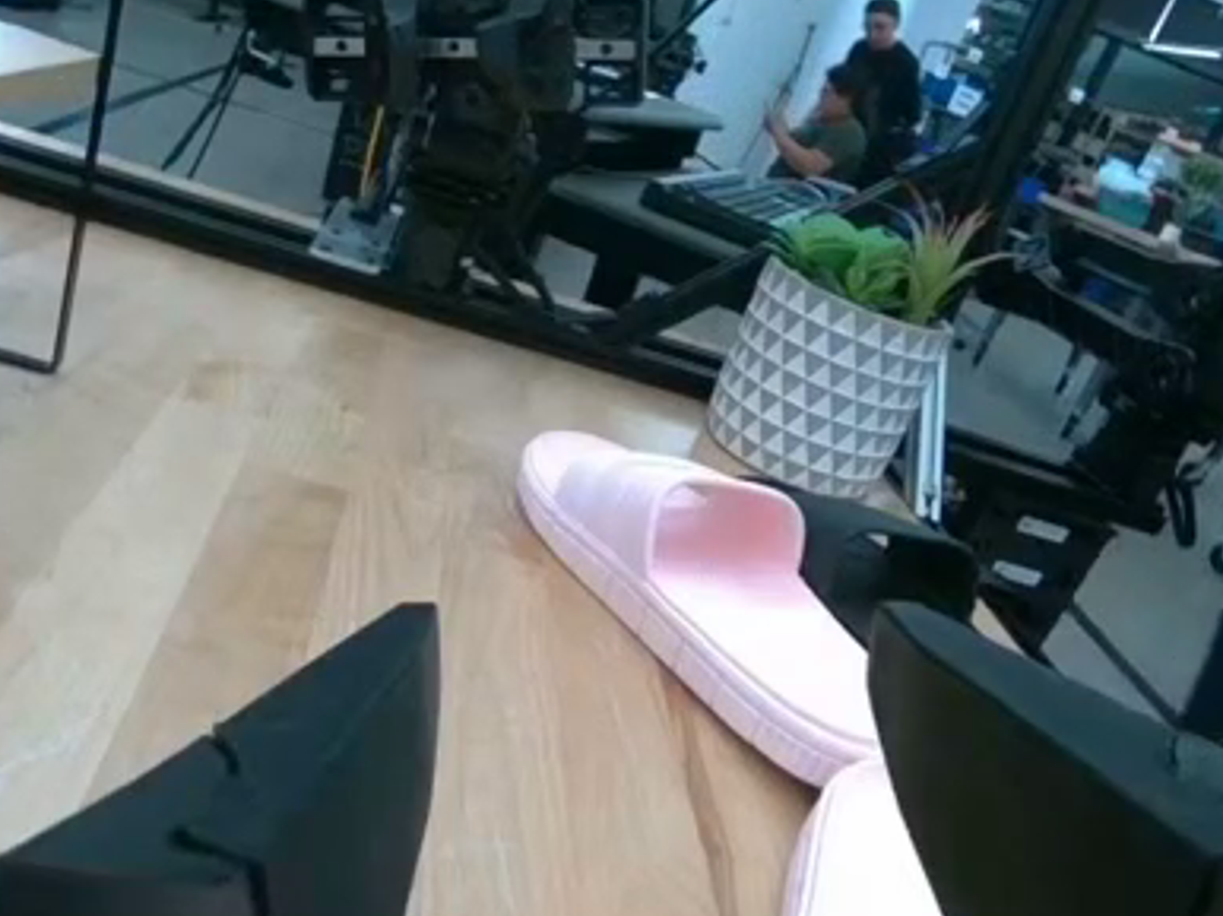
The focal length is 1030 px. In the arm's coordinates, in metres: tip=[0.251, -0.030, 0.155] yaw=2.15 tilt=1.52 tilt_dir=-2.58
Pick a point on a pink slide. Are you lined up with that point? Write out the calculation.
Pink slide: pixel (676, 537)
Where the gripper would land if lowered vertically: below the picture
Offset right in the picture ≈ 0.076 m
Offset up in the picture ≈ 0.311 m
Picture right, in the arm's axes = (cos(yaw), sin(yaw)) = (cos(2.15), sin(2.15)) = (-0.547, 0.837)
Picture up, in the arm's axes = (-sin(yaw), cos(yaw)) = (-0.837, -0.547)
Move = offset right * picture right + offset up * picture up = 0.076 * (-0.547, 0.837) + 0.311 * (-0.837, -0.547) = (-0.302, -0.107) m
Goal = tip + move = (0.251, -0.030) + (-0.302, -0.107) = (-0.051, -0.137) m
Distance to move = sqrt((-0.302)^2 + (-0.107)^2) = 0.320 m
Lined up (within 0.02 m)? 0.320 >= 0.02, so no
